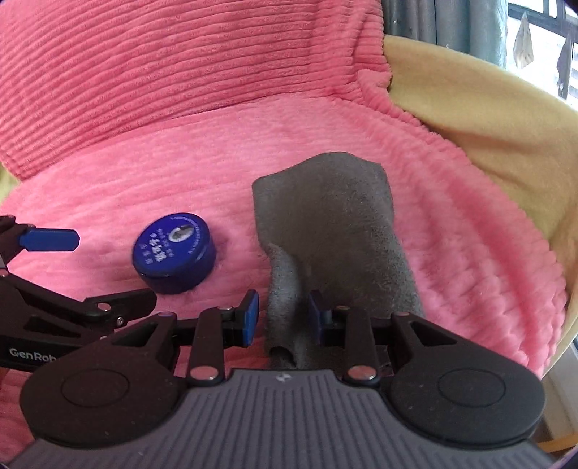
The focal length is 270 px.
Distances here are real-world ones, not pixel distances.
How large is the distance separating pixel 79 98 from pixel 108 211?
221mm

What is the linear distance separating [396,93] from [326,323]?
435 millimetres

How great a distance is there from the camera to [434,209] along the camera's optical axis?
240 millimetres

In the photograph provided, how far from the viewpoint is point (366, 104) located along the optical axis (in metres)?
0.43

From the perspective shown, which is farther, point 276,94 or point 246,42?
point 276,94

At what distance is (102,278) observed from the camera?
23.9cm

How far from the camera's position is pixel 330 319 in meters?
0.09

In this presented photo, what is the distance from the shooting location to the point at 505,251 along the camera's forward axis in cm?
18.1

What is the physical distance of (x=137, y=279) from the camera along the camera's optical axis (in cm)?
23.3

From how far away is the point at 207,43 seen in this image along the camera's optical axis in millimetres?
367

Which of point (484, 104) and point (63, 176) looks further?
point (63, 176)

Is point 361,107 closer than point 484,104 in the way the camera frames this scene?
No

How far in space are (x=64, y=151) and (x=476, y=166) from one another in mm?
677

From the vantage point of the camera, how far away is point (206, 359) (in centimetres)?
6.1

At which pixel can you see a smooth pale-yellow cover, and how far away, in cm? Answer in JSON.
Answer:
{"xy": [487, 137], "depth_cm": 24.9}

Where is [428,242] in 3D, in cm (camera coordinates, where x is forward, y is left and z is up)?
(21.4, -13.0, -1.0)

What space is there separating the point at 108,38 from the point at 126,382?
50.5 cm

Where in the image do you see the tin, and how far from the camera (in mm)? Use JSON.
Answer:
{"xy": [175, 253], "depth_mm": 203}

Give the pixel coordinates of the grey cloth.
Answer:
(336, 231)

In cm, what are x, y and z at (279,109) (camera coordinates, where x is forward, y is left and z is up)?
(48.6, 0.5, 23.7)
